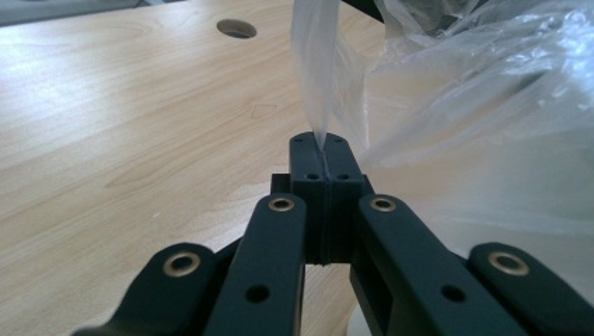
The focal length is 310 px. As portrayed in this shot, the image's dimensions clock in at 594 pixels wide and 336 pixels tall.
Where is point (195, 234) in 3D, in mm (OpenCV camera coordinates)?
(-61, 40, 184)

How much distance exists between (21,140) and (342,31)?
389 millimetres

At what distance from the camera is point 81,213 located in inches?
6.92

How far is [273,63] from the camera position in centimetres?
33.6

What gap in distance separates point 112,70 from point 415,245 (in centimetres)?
29.3

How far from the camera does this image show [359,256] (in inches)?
3.26

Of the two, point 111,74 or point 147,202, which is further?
point 111,74

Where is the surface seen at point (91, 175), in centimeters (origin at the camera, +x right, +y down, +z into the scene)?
(-13.1, 0.5, 19.3)

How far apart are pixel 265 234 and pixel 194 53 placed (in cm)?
29.5

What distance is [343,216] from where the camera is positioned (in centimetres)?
8.9

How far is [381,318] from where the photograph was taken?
0.07 m

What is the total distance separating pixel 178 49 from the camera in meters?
0.31

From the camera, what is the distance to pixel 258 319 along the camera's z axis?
47mm

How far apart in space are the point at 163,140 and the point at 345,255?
0.598 feet

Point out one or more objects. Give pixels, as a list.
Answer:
- plastic bag [315, 77]

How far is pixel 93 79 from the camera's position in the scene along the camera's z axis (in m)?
0.25

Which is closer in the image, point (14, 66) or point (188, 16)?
point (14, 66)

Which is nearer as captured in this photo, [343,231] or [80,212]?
[343,231]
